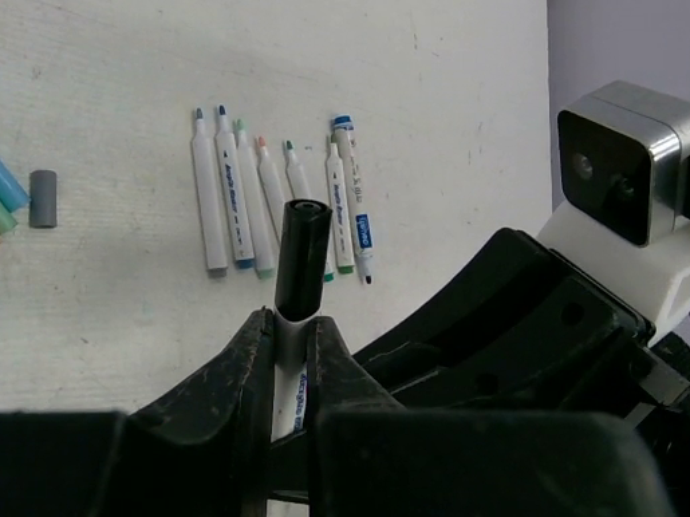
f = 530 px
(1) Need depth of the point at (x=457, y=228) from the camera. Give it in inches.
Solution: ~21.6 inches
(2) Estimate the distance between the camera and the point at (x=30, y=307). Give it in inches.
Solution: ~10.8 inches
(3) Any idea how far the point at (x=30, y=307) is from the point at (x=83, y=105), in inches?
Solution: ~4.7 inches
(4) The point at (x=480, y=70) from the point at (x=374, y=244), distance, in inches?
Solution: ~10.4 inches
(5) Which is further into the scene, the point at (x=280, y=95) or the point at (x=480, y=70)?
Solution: the point at (x=480, y=70)
